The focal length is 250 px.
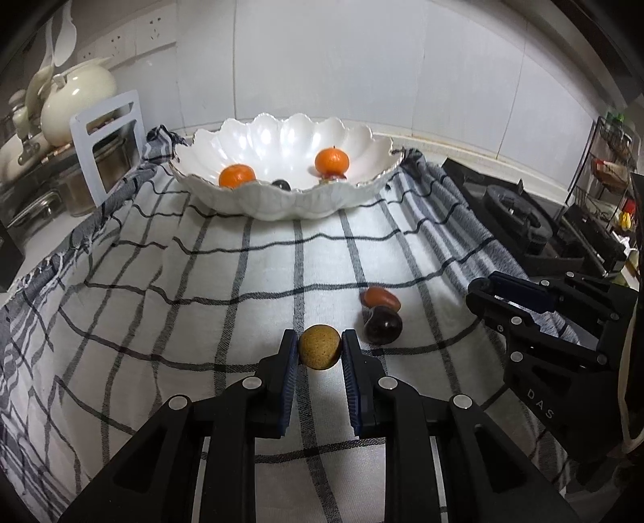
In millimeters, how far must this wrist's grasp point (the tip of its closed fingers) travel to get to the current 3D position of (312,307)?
62

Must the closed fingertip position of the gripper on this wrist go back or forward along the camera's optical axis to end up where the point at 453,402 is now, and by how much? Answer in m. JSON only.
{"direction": "back", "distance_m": 0.070}

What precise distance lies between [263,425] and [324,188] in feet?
0.563

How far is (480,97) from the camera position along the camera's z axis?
1.118ft

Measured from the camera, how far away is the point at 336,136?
1.198ft

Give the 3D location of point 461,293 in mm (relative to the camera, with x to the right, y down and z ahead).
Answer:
(131, 18, 200)

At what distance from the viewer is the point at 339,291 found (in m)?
0.204

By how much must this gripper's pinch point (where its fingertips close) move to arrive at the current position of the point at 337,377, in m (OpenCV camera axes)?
(0.012, 0.034, 0.024)

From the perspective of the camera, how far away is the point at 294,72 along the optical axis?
1.057ft

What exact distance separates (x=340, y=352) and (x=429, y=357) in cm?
9.2

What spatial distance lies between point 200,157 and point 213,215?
0.101 metres

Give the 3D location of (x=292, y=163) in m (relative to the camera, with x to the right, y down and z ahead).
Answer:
(-0.041, -0.170, 0.355)

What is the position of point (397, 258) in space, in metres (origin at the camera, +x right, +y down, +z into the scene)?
(0.077, -0.015, 0.234)

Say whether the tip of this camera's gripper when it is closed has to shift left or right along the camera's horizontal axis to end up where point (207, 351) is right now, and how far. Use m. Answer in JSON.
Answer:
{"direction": "left", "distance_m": 0.079}

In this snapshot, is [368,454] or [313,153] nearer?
[368,454]

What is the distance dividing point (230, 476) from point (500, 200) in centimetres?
40.9

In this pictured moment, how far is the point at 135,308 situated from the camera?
17.3 cm

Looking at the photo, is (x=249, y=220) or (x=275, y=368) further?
(x=249, y=220)

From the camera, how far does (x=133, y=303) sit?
177 mm

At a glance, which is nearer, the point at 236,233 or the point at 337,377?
the point at 337,377

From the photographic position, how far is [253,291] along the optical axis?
0.197 metres

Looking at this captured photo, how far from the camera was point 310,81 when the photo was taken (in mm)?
338

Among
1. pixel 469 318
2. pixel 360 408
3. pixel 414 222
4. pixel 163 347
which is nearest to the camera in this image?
pixel 360 408

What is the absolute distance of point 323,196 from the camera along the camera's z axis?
20.3 centimetres

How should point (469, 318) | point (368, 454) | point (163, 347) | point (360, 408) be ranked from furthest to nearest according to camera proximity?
point (469, 318) → point (163, 347) → point (368, 454) → point (360, 408)

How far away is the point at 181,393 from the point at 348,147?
0.385 metres

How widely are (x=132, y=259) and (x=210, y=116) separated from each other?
31.6 cm
